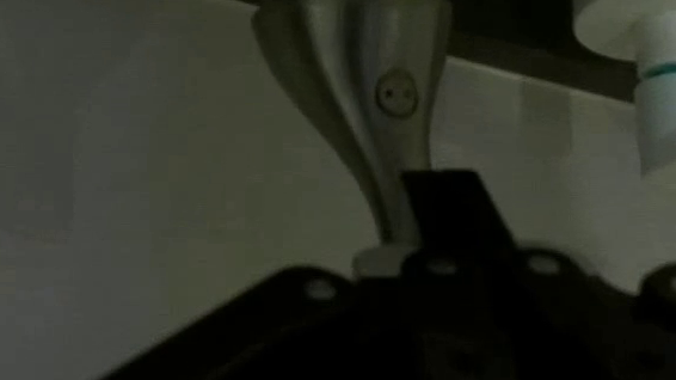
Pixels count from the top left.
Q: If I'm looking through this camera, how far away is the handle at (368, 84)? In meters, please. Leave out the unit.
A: 0.192
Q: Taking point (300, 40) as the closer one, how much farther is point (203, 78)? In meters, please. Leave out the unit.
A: 0.120
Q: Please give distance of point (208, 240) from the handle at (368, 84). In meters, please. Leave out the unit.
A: 0.138
